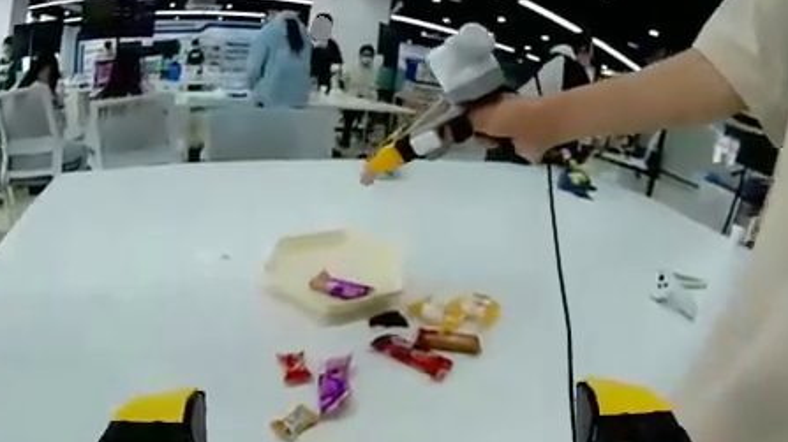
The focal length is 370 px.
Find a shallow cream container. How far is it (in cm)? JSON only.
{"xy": [335, 257], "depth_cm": 60.8}
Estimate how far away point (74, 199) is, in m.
0.659
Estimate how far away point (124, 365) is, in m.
0.315
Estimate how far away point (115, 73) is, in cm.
155.9
